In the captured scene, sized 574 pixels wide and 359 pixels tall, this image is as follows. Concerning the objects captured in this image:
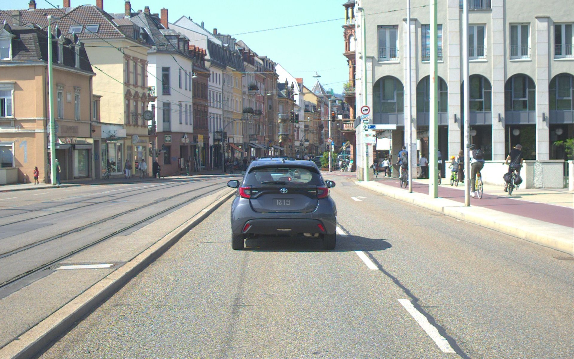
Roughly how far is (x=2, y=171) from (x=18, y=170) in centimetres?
285

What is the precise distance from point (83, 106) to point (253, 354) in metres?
69.9

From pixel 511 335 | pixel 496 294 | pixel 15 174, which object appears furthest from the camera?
pixel 15 174

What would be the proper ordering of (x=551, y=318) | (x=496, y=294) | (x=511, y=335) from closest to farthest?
1. (x=511, y=335)
2. (x=551, y=318)
3. (x=496, y=294)

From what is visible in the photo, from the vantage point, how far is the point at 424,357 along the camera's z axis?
25.9 feet

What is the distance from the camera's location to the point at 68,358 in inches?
306

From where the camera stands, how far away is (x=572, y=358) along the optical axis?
7.93 m

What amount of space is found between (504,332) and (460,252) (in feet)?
25.3

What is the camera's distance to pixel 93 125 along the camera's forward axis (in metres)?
78.3

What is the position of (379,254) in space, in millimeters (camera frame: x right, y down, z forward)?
(1477, 1227, 16080)

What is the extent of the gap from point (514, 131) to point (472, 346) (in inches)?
2359

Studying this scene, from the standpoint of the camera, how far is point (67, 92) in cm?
7248

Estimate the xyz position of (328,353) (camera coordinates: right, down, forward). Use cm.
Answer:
(34, 138, 801)

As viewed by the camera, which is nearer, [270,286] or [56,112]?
[270,286]

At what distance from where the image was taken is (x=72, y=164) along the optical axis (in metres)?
74.3

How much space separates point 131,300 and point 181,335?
2.15m

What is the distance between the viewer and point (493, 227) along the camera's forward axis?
22.8 m

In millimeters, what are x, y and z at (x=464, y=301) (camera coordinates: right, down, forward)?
(1931, 1335, 11015)

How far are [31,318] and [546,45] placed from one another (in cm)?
6106

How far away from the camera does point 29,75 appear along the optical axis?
69.6m

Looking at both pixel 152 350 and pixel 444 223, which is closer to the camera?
pixel 152 350

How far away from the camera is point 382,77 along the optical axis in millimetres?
66933

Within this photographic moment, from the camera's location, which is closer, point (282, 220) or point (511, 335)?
point (511, 335)
